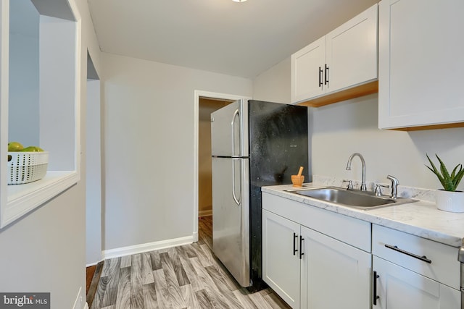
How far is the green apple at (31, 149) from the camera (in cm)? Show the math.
Edge pixels: (21, 150), (43, 150)
Physical span: about 9.4 cm
Apparent span = 43 - 21 = 22 px
Focal length: about 210 px
Distance from the camera = focal length * physical span / apparent span = 210 * 9.4 / 22 = 89.7 cm
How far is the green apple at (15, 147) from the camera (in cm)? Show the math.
Edge pixels: (7, 146), (23, 146)
Physical span: about 6.3 cm
Apparent span = 23 - 7 = 16 px
Distance from the camera = focal length * physical span / apparent span = 210 * 6.3 / 16 = 82.7 cm
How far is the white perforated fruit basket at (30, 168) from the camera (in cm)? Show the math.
Edge pixels: (7, 167), (47, 167)
Physical span: about 15.6 cm
Apparent span = 47 - 7 = 40 px
Distance from the camera = focal length * physical span / apparent span = 210 * 15.6 / 40 = 81.9 cm
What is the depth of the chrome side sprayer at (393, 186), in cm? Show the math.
Edge pixels: (391, 175), (396, 198)
Physical span: about 16.3 cm
Apparent span = sqrt((396 - 391)^2 + (198 - 175)^2) = 24 px
Distance from the camera = focal length * physical span / apparent span = 210 * 16.3 / 24 = 142.6 cm
